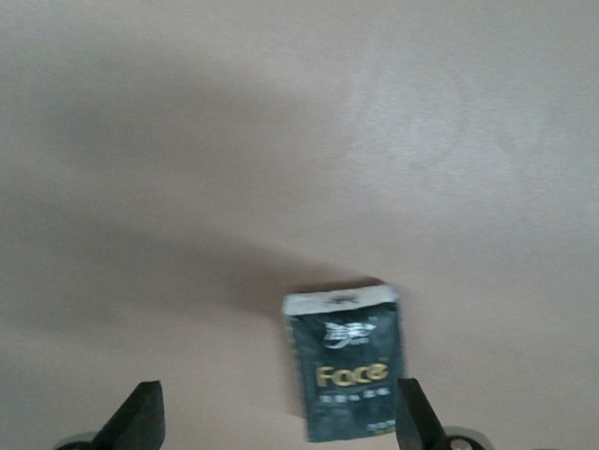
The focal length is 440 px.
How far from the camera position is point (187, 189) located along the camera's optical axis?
0.202m

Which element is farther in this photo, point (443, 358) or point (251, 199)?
point (443, 358)

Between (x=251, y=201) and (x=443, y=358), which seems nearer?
(x=251, y=201)

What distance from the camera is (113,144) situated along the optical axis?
0.197 m

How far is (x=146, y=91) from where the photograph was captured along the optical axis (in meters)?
0.192

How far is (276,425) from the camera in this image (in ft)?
0.768

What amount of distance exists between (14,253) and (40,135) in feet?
0.191

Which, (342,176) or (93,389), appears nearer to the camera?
(342,176)

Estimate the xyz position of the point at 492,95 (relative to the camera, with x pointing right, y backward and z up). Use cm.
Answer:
(8.8, -19.7, 5.9)

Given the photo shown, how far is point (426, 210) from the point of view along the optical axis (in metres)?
0.208

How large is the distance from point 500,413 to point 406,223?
125mm

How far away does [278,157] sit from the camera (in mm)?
200

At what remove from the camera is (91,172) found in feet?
0.654

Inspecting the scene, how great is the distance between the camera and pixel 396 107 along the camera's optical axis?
197 millimetres

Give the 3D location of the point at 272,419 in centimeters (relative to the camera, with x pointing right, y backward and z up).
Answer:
(-1.5, -23.3, -10.5)

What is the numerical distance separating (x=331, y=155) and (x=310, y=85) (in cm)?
3.2

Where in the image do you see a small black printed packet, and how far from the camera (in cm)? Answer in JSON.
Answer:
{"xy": [346, 361], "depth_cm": 19.5}
